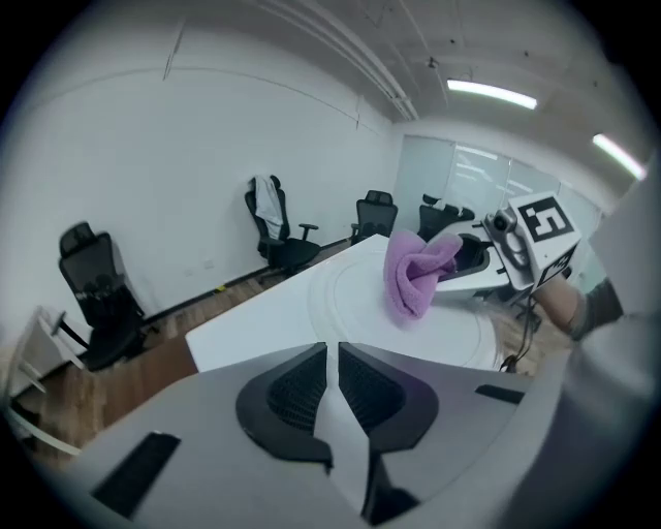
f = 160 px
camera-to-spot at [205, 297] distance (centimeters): 148
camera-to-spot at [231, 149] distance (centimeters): 107
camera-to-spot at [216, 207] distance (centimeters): 122
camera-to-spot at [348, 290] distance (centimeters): 21
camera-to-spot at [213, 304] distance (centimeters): 146
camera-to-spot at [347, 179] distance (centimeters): 223
